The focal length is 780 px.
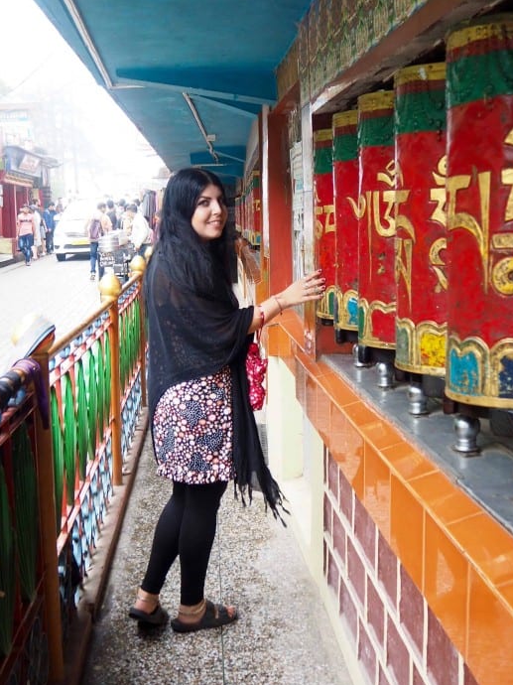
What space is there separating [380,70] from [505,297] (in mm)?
1044

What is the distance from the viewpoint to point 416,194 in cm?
189

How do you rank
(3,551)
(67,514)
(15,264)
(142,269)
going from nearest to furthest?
(3,551)
(67,514)
(142,269)
(15,264)

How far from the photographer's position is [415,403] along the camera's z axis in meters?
2.10

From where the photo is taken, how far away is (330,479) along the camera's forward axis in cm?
332

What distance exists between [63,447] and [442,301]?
179cm

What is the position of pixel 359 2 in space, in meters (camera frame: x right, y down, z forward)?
(0.32, -1.05, 2.38)

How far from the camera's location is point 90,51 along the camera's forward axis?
14.1 ft

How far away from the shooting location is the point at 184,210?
2.83 meters

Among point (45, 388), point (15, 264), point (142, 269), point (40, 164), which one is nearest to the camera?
point (45, 388)

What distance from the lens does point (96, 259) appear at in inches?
788

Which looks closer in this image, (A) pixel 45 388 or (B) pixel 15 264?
(A) pixel 45 388

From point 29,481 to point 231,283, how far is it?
1.10 meters

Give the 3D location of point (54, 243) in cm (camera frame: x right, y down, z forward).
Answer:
(-749, -366, 2892)

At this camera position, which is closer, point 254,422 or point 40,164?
point 254,422

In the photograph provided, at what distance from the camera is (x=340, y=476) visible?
309 cm

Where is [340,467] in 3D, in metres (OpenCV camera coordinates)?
(0.28, 0.41, 2.54)

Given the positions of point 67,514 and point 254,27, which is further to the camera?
point 254,27

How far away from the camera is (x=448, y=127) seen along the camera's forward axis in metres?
1.55

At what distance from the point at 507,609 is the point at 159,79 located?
15.2 ft

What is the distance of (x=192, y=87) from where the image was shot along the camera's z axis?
17.4 feet

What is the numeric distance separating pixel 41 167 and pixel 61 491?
122 ft

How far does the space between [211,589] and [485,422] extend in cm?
202
